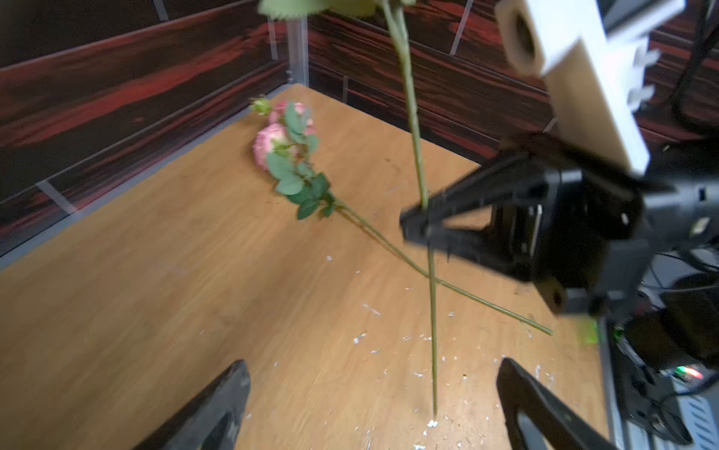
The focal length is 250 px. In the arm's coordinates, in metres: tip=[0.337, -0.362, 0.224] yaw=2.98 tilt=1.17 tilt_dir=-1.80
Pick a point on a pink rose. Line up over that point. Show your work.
Pink rose: at (273, 135)
Where the gripper would land: (337, 421)
Offset right in the image ≈ -0.132 m
Offset up in the image ≈ 0.345 m
Image right, in the arm's axes = (cos(yaw), sin(yaw)) = (cos(2.98), sin(2.98)) = (-0.987, 0.161)
Image up, in the arm's axes = (-sin(yaw), cos(yaw)) = (-0.161, -0.987)
Move = offset right * image right + offset up * image up = -0.132 * (-0.987, 0.161) + 0.345 * (-0.161, -0.987) = (0.075, -0.362) m
New position = tip + move = (0.337, -0.362) + (0.075, -0.362) = (0.412, -0.724) m
Distance to move = sqrt(0.075^2 + (-0.362)^2) = 0.370 m
Lined up to begin with (within 0.02 m)? 0.370 >= 0.02, so no
